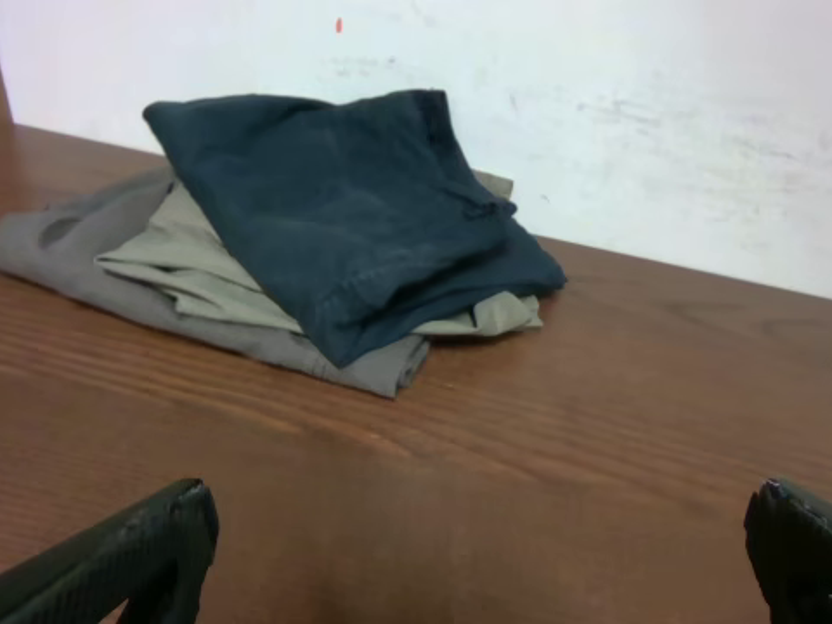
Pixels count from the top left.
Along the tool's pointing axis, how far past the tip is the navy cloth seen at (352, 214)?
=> 33.3 centimeters in the pointing direction.
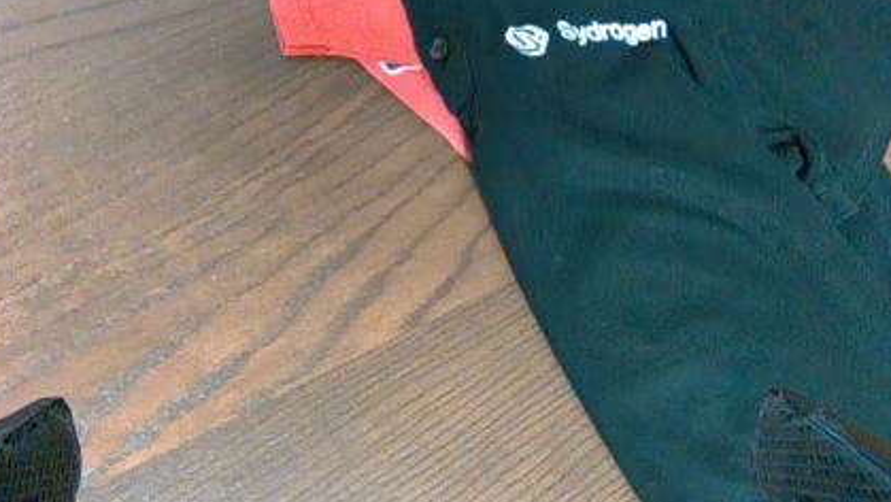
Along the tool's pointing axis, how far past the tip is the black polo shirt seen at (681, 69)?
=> 28.2 centimeters in the pointing direction.
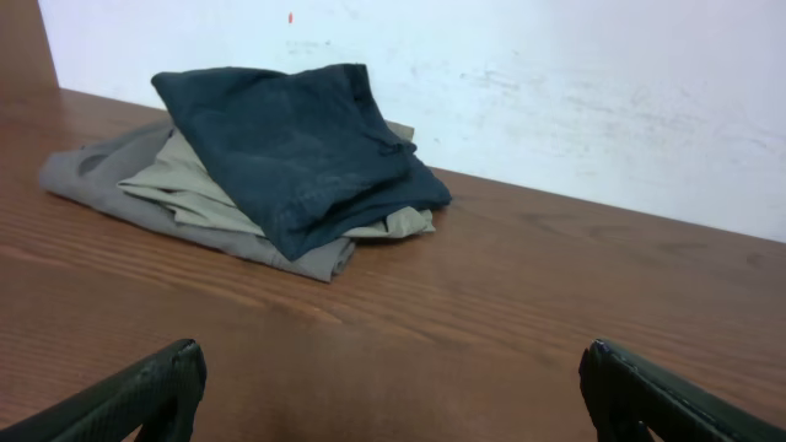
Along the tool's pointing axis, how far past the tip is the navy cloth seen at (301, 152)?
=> 33.0 centimeters in the pointing direction.
